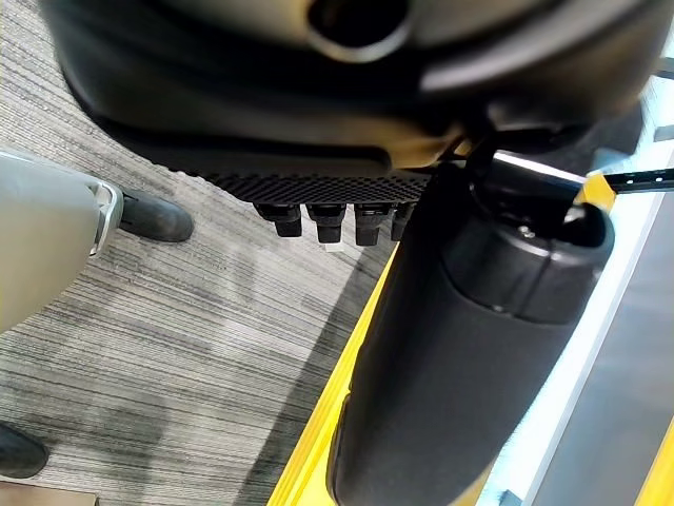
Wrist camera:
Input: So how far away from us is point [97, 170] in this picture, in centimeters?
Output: 47.0
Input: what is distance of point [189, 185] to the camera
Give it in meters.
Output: 0.528
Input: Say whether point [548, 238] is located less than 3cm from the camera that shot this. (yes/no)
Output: no
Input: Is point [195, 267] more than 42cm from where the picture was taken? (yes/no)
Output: yes
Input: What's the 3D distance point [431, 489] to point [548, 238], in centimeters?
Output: 7.2
